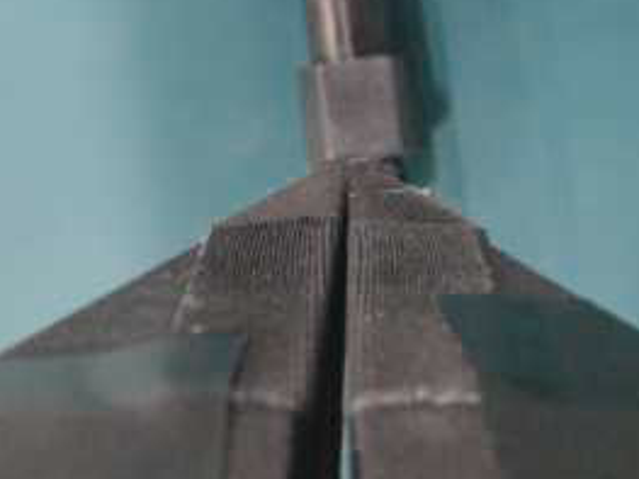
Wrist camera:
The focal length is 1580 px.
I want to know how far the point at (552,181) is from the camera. It's 26.3 cm away.
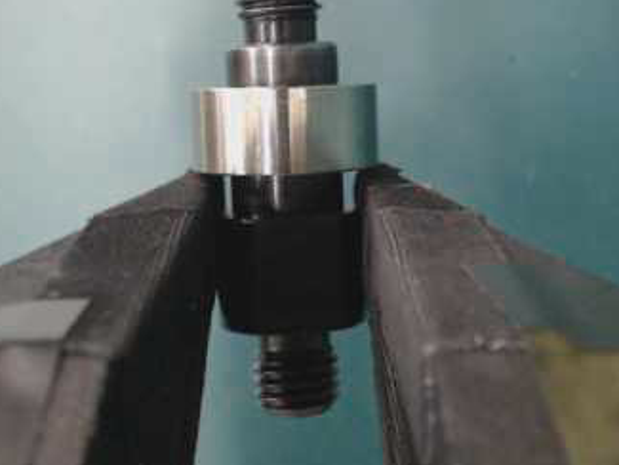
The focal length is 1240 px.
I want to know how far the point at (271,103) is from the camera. It's 14.9 cm away.
